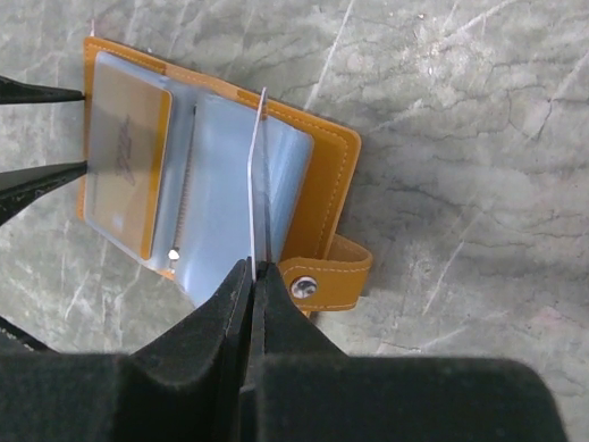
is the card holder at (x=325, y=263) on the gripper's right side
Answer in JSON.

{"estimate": true}

